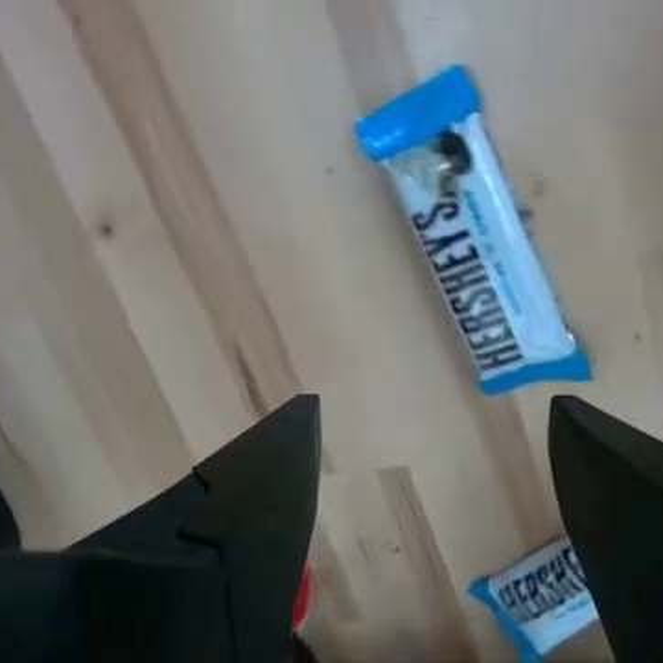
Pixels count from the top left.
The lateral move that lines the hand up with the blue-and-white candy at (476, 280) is thirteen millimetres to the right.
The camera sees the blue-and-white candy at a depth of one hundred seventy-one millimetres.
